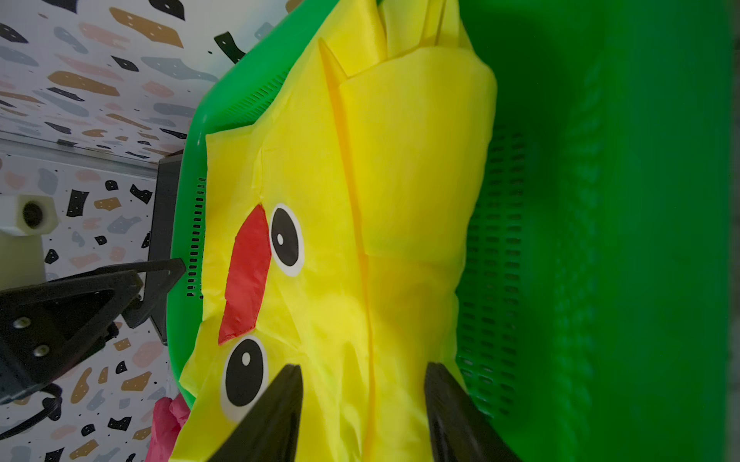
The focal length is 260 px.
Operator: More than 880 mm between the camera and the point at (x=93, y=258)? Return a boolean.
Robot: false
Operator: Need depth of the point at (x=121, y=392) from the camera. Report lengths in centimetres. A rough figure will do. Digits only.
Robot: 61
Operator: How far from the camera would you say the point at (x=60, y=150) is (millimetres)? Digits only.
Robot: 508
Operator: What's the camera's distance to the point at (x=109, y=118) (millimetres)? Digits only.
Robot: 368
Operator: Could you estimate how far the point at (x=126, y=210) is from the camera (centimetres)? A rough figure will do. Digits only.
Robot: 60
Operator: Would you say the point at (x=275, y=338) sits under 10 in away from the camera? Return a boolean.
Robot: true
